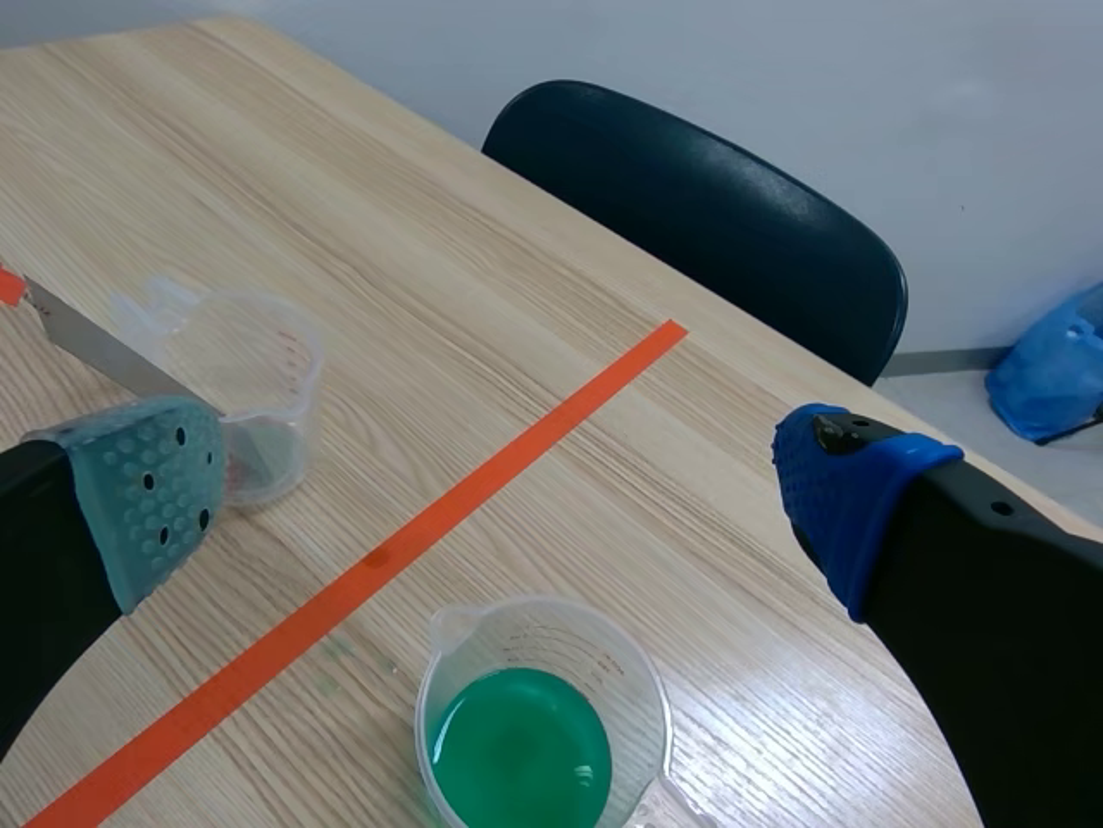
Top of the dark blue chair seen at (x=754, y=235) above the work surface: 6.9 centimetres
